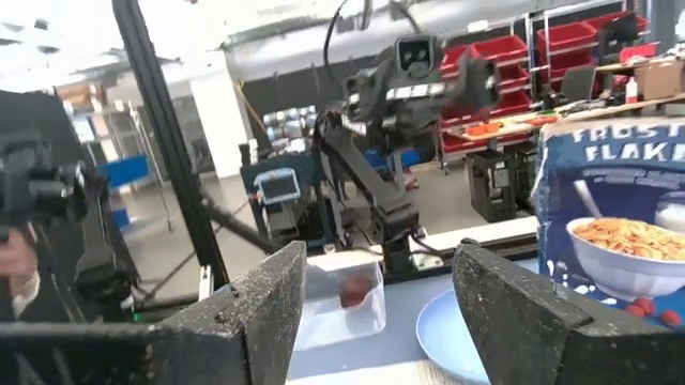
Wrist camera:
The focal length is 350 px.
Query: Left or right: which way must the jaws travel to line up with the spoon seen at <581, 185>?
A. right
B. left
Result: A.
Query: Would the spoon seen at <581, 185> remain out ahead of the end effector after it moves 710 mm forward?
A. Yes
B. No
Result: B.
